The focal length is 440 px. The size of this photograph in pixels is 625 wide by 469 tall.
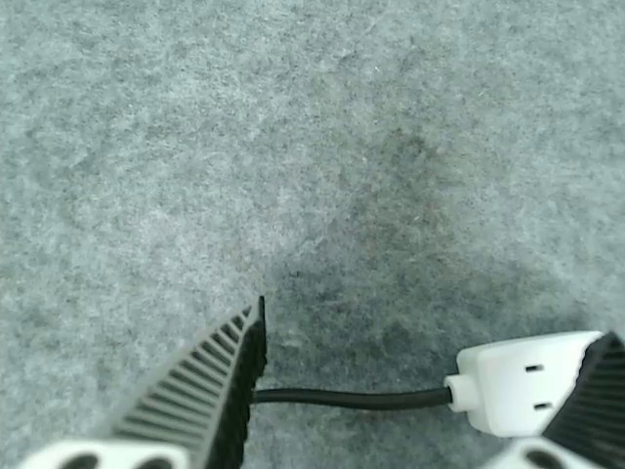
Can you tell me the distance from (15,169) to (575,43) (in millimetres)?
245

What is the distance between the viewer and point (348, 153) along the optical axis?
0.178 metres

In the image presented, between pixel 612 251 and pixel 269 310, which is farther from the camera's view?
pixel 612 251

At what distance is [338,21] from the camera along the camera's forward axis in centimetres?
19.4

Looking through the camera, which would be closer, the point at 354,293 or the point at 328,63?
the point at 354,293

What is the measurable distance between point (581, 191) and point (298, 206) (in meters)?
0.120

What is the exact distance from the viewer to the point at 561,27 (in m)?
0.208

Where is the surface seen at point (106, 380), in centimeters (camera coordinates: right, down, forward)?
(-6.9, 4.9, 14.9)

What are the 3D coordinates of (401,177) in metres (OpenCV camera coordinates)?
(0.037, -0.023, 0.178)

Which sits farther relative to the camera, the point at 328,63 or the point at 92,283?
the point at 328,63

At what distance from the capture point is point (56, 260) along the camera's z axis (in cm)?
15.5

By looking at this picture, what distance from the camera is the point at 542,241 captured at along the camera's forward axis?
178 millimetres

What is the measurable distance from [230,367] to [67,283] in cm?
9.1

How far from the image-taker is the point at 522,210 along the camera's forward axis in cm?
18.1

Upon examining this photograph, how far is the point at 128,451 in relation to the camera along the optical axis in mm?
72

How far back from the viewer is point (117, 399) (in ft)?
0.486

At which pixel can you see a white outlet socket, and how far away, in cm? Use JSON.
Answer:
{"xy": [518, 383], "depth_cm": 14.5}

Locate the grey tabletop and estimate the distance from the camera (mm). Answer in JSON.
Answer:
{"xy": [293, 147], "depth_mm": 176}

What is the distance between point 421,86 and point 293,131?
0.060 metres
